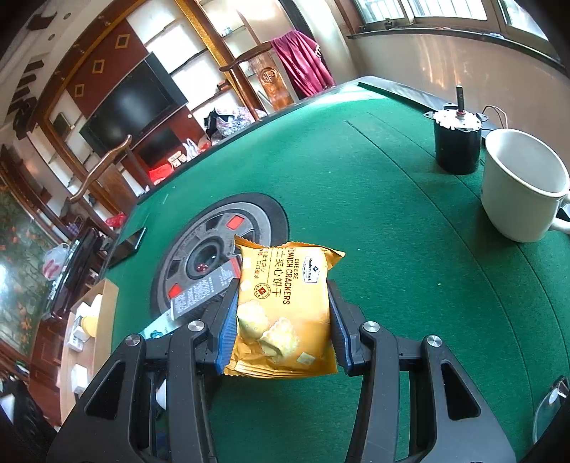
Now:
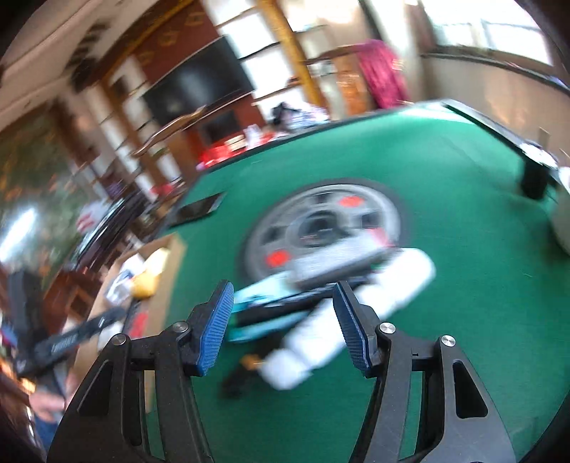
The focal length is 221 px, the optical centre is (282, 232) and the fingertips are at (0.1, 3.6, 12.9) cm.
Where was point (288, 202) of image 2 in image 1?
[188, 231]
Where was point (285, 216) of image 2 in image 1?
[184, 246]
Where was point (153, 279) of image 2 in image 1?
[94, 324]
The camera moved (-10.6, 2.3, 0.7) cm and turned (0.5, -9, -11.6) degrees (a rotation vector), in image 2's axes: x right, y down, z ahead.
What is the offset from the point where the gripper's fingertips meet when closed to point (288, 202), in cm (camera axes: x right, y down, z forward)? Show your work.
Same point in image 1: (188, 231)
Lens distortion: too large to triangulate
Depth ≈ 34.6 cm
Right of the camera ≈ 1.1 cm
Down from the camera ≈ -4.8 cm
Offset = (right, down, depth) - fingertips = (1.1, -4.8, 34.6) - (0.1, 3.6, 12.9) = (1.0, -8.4, 21.7) cm
Is that point where the fingertips would close? no
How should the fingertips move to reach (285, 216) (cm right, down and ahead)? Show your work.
Same point in image 1: (184, 246)
Lens distortion: too large to triangulate
Depth ≈ 32.1 cm
Right of the camera ≈ 0.6 cm
Down from the camera ≈ -2.4 cm
Offset = (right, down, depth) - fingertips = (0.6, -2.4, 32.1) - (0.1, 3.6, 12.9) = (0.5, -6.0, 19.2) cm
Is that point where the fingertips would close? no
